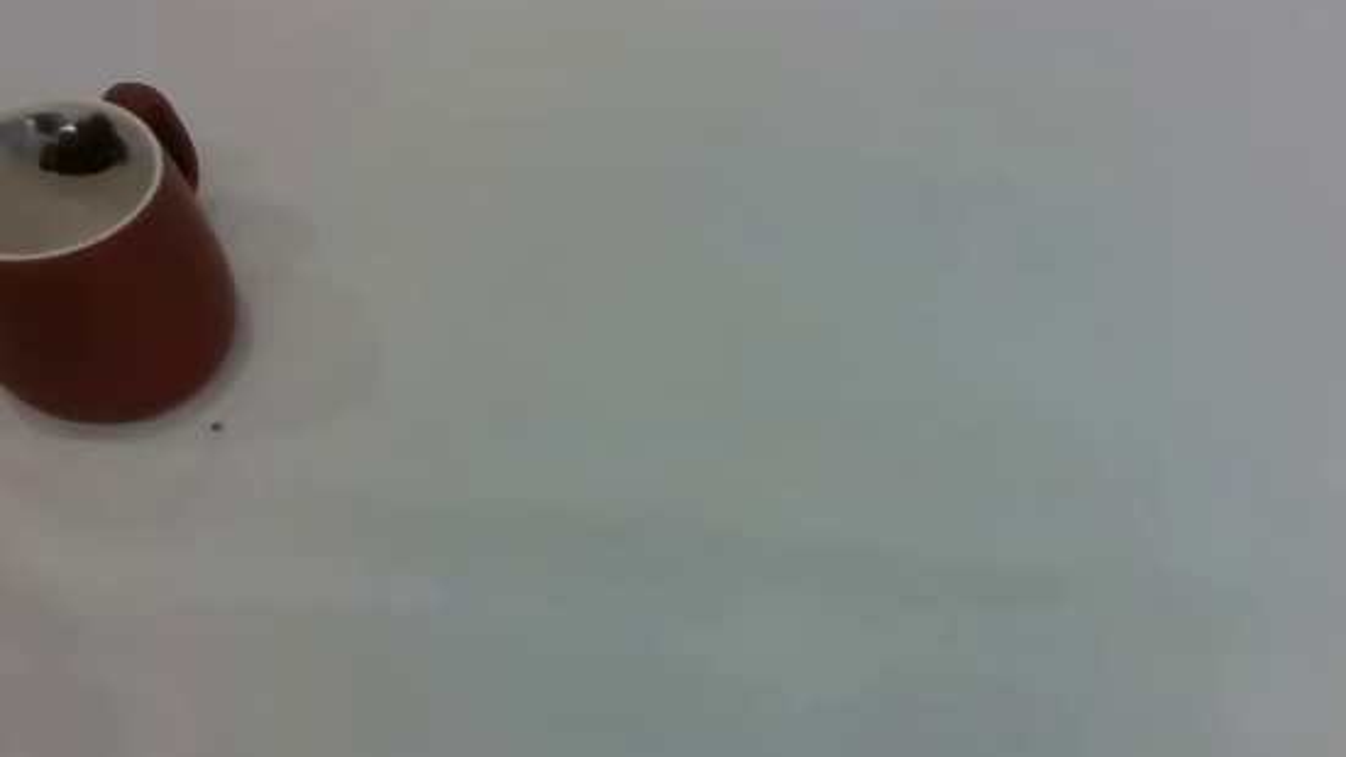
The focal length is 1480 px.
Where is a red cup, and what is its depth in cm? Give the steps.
Pixel: (116, 282)
Opposite edges: (118, 86), (118, 421)
Apparent span = 421 - 86 = 335 px
Real span ≈ 12.3 cm
Depth = focal length × real span / apparent span = 1480 × 12.3 / 335 = 54.3 cm
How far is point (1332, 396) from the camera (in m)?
0.59
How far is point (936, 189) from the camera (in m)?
0.64
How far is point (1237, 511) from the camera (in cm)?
55.9
